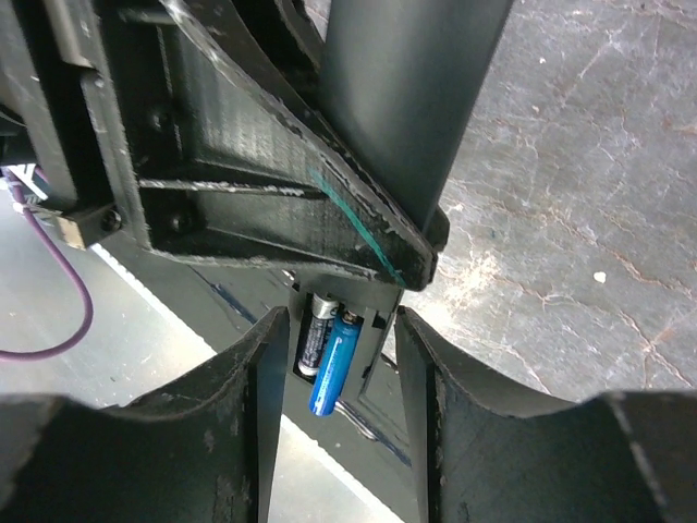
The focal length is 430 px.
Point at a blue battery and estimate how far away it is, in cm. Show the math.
Pixel: (334, 365)
Opposite edges: (320, 362), (348, 371)
Size in the image = sqrt((348 - 320)^2 + (371 - 362)^2) = 29 px
Real size: about 1.1 cm
Depth = focal length * real size / size in the image = 430 * 1.1 / 29 = 16.3 cm
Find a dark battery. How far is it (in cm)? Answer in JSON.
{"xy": [317, 332], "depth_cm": 15.1}
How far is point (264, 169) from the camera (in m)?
0.113
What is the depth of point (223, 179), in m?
0.112
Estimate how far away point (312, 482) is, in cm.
40.2
